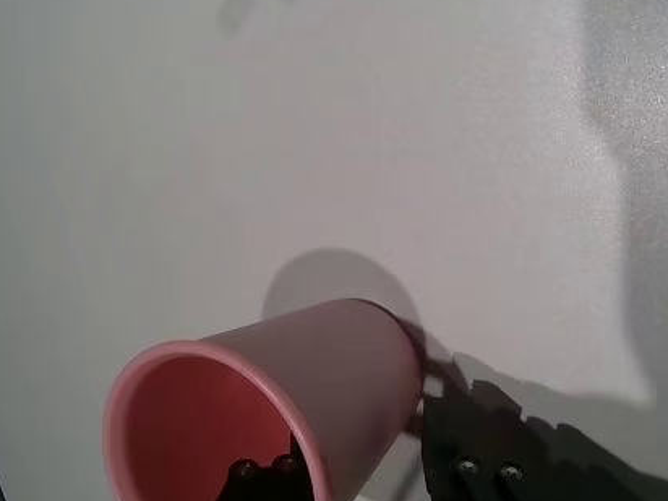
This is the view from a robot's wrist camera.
1. distance the spot at pixel x=308, y=187 and the cup @ x=313, y=394
Roughly 108 mm.
2. Taking 200 mm as the threshold, is the cup @ x=313, y=394 beyond it from the camera? True or false?
False.
3. Measure the straight-line distance from the spot at pixel x=655, y=411 to the spot at pixel x=205, y=49.
Roughly 206 mm.
4. From this vantage point, how far off is the spot at pixel x=127, y=93?
Roughly 287 mm.
5. What distance separates the spot at pixel x=153, y=219 from the camera?
Roughly 287 mm.
6. Which is nearest the camera out of the spot at pixel x=352, y=214 and the spot at pixel x=655, y=411?
The spot at pixel x=655, y=411.
7. Which sits closer to the camera, the spot at pixel x=565, y=271 or the spot at pixel x=205, y=49, in this frame?
The spot at pixel x=565, y=271.
8. How far are the spot at pixel x=565, y=271 and the spot at pixel x=352, y=214 from each other?
Roughly 76 mm.
